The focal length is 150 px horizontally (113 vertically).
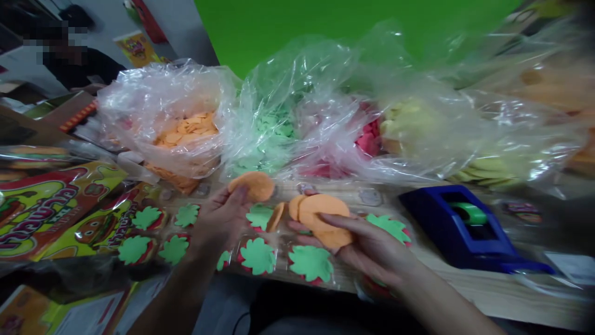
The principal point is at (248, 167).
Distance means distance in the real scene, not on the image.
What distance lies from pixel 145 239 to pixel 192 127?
16.76 inches

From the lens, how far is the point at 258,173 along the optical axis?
0.582ft

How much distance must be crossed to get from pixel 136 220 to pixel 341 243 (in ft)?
1.447

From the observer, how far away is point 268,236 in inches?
11.62

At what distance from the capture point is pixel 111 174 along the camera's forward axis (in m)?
0.306

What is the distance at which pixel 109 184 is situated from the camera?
1.008 feet

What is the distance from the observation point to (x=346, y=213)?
0.587 ft

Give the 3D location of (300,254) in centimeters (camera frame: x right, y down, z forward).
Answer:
(9.1, 20.2, 25.3)

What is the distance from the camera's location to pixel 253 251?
0.889ft

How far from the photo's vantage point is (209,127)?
455mm

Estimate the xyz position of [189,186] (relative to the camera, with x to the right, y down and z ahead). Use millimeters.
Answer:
(-163, 71, 409)

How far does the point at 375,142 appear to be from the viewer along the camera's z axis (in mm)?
350

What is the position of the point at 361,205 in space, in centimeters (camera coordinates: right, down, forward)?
(23.7, 10.4, 30.2)

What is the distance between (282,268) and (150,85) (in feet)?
2.340

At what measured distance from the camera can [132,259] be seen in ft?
1.021

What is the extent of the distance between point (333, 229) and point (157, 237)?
374 mm
